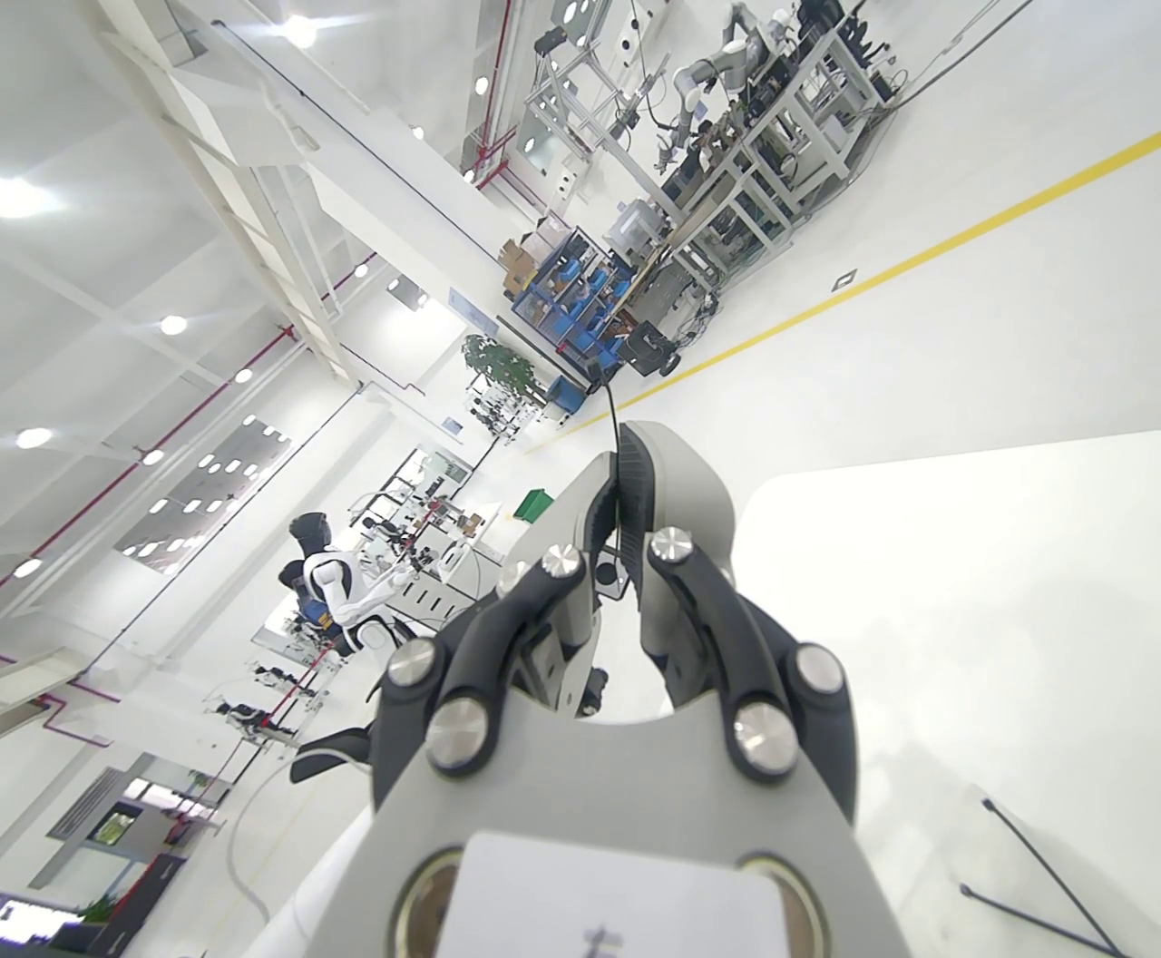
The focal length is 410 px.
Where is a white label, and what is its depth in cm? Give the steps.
Location: (526, 896)
Endpoints: (453, 894), (779, 894)
Span in pixels = 779 - 453 = 326 px
True span ≈ 3.6 cm
Distance = focal length * true span / span in pixels = 410 * 3.6 / 326 = 4.5 cm
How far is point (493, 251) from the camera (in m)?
4.655
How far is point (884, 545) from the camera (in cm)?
40.8
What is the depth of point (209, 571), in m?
5.498
